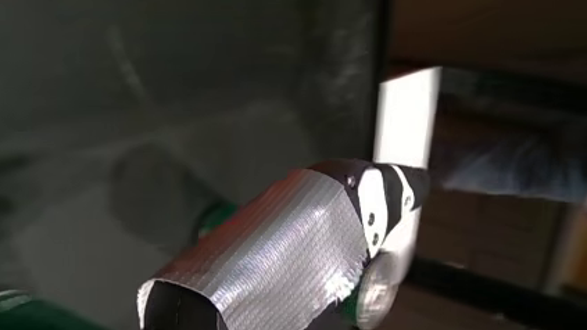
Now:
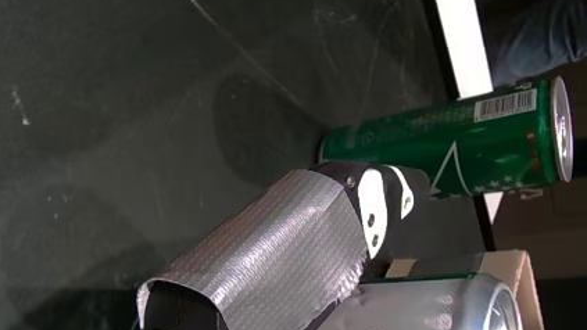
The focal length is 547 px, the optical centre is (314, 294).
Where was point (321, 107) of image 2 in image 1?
[224, 184]
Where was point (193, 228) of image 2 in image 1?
[55, 254]
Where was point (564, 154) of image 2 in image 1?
[369, 309]
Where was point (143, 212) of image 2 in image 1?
[14, 233]
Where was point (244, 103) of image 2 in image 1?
[148, 167]
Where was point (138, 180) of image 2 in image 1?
[19, 208]
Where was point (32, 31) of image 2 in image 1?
out of view
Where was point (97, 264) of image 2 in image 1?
out of view
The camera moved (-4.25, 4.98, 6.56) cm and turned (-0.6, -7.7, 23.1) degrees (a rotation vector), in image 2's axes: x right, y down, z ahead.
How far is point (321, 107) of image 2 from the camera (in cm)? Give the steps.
Same point in image 1: (224, 184)
Lens distortion: small
Without the rotation = (224, 184) rotated by (0.6, 7.7, -23.1) degrees = (260, 209)
Parallax in y = 209 - 107 = 102 px
Pixels from centre = 209 - 294 = -85 px
Depth = (focal length * move down - pixels from centre * move ahead) / parallax = (547 * 4.98 - (-85) * 6.56) / 102 = (2724.06 - (-557.6)) / 102 = 3281.66 / 102 = 32.2 cm
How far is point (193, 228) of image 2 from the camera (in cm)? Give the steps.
Same point in image 1: (55, 254)
Lens distortion: small
Without the rotation = (55, 254) rotated by (0.6, 7.7, -23.1) degrees = (142, 336)
Parallax in y = 336 - 228 = 108 px
Pixels from centre = 336 - 294 = 42 px
Depth = (focal length * move down - pixels from centre * move ahead) / parallax = (547 * 4.98 - 42 * 6.56) / 108 = (2724.06 - 275.52) / 108 = 2448.54 / 108 = 22.7 cm
